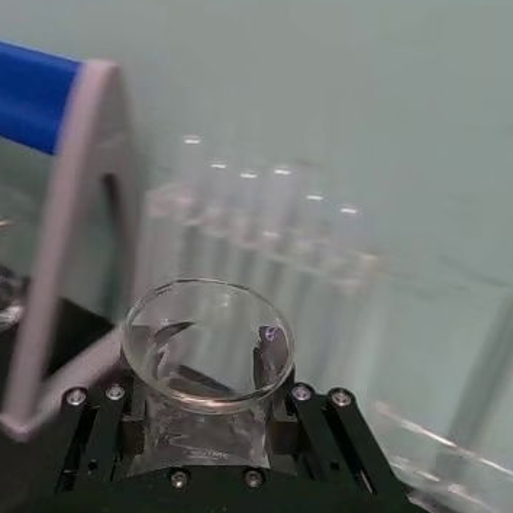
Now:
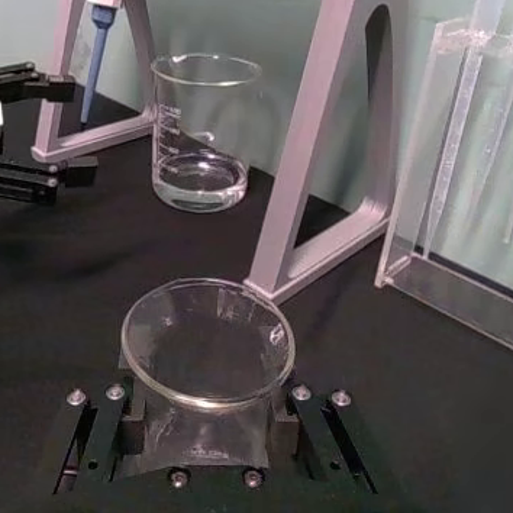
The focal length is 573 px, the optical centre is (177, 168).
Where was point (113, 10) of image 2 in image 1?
out of view
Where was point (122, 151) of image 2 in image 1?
out of view
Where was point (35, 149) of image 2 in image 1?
out of view
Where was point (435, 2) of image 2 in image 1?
[165, 156]
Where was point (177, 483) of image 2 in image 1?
on the gripper
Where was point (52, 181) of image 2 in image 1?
out of view
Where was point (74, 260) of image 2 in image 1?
out of view
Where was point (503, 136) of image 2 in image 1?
[220, 270]
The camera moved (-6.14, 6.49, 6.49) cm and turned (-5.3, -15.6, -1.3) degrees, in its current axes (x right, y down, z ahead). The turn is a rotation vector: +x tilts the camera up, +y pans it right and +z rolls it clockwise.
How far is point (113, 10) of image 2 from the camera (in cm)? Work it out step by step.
In image 1: out of view, so can't triangulate
Depth: about 46.6 cm
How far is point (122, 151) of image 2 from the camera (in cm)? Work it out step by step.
In image 1: out of view, so can't triangulate
Depth: about 60.1 cm
